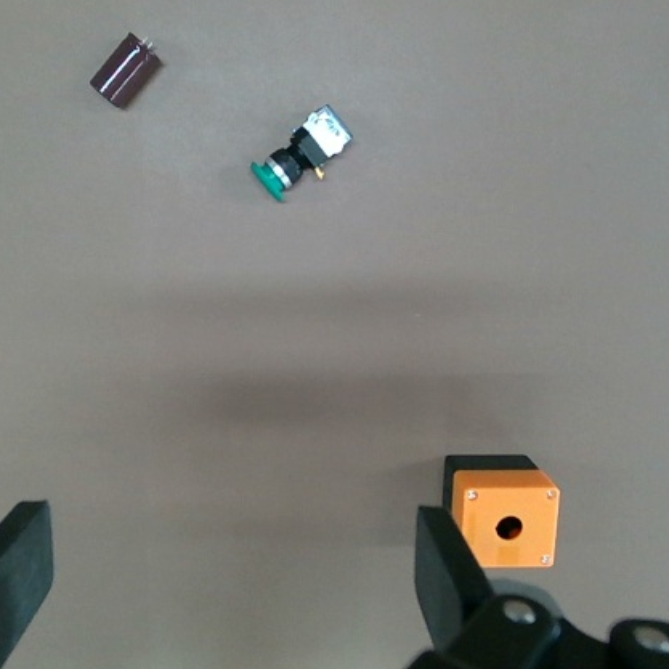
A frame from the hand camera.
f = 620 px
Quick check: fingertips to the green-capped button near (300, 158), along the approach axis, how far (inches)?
13.6 in
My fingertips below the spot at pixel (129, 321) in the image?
Yes
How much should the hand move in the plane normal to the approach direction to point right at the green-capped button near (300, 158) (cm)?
Right by 3.0 cm, up by 12.7 cm
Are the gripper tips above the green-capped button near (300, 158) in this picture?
No
